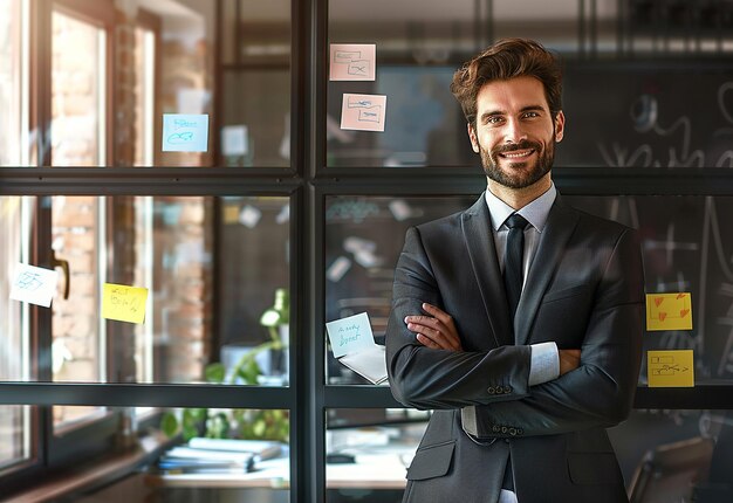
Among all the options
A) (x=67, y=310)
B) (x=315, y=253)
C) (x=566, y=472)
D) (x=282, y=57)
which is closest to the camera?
(x=566, y=472)

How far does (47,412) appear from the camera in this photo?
3.65 m

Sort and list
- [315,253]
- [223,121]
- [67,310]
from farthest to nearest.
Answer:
[223,121] > [67,310] > [315,253]

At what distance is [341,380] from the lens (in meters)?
2.76

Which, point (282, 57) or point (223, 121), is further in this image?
point (223, 121)

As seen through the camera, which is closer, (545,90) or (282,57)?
(545,90)

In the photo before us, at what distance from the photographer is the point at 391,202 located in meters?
6.33

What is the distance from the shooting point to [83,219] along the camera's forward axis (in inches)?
176

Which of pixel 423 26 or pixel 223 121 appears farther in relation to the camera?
pixel 223 121

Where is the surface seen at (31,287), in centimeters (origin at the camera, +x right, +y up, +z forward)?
(-101, -11, 277)

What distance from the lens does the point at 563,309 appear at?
1.95 metres

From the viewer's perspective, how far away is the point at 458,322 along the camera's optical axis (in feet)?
6.63

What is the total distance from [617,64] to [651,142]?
0.44 meters

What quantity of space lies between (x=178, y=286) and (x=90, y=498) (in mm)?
2151

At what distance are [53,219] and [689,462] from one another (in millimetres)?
2436

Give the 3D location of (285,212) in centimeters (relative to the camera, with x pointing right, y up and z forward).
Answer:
(-55, 26, 620)

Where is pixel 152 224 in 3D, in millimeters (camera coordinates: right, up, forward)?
(-1259, 162, 5445)

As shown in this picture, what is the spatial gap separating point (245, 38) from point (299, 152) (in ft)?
10.1

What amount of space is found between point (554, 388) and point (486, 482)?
0.24m

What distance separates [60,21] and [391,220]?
9.01 feet

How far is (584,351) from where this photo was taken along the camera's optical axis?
6.31 ft

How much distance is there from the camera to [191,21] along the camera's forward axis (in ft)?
18.6

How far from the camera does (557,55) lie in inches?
110
